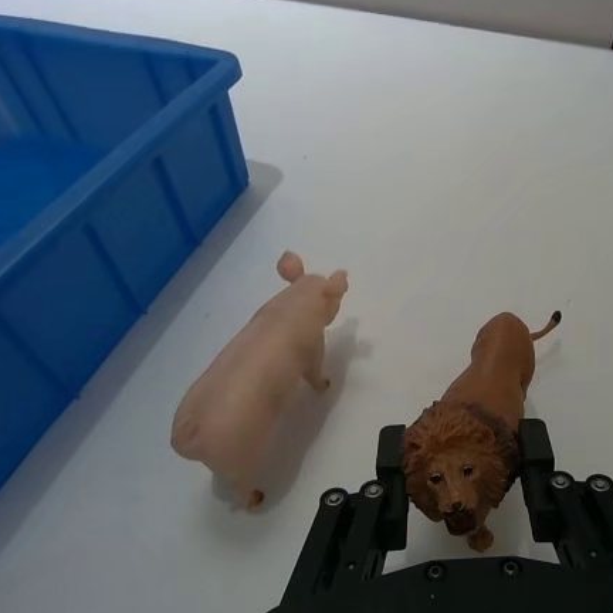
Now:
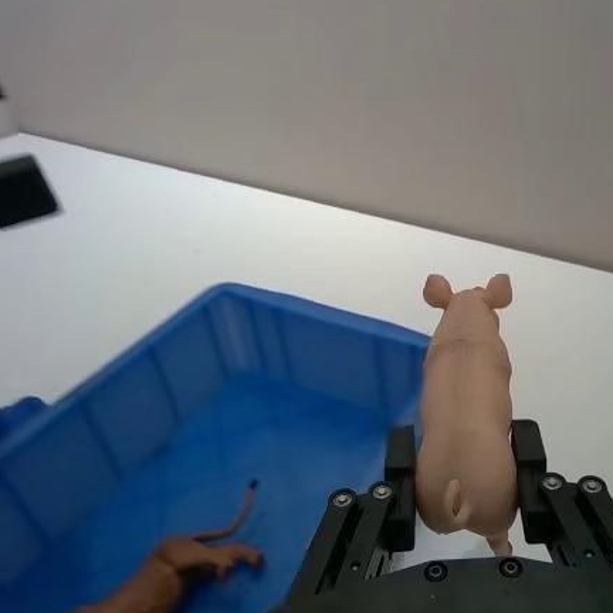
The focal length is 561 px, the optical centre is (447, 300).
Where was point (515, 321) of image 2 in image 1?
[350, 75]
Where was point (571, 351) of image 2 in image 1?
[409, 98]
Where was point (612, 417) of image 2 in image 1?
[444, 152]
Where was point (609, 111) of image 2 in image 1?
out of view
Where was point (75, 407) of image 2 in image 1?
out of view
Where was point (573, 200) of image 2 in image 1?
out of view
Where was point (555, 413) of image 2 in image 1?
[382, 152]
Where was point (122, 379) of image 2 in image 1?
out of view
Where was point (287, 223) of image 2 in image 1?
out of view
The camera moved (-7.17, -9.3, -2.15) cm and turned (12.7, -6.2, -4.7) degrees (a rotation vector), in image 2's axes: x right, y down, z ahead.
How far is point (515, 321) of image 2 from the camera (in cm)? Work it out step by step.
In image 1: (350, 75)
Lens distortion: small
Without the rotation = (350, 75) rotated by (-12.7, 6.2, 4.7) degrees = (428, 207)
Parallax in y = 207 − 321 = -114 px
Pixels from centre = 207 − 300 = -93 px
Depth = (focal length × move down − pixels from centre × move ahead) / parallax = (561 × (-9.3) − (-93) × (-2.15)) / (-114) = (-5217.3 − 199.95) / (-114) = -5417.25 / (-114) = 47.5 cm
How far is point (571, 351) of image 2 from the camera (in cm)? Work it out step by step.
In image 1: (409, 98)
Lens distortion: small
Without the rotation = (409, 98) rotated by (-12.7, 6.2, 4.7) degrees = (481, 230)
Parallax in y = 230 − 351 = -121 px
Pixels from centre = 230 − 300 = -70 px
Depth = (focal length × move down − pixels from centre × move ahead) / parallax = (561 × (-9.3) − (-70) × (-2.15)) / (-121) = (-5217.3 − 150.5) / (-121) = -5367.8 / (-121) = 44.4 cm
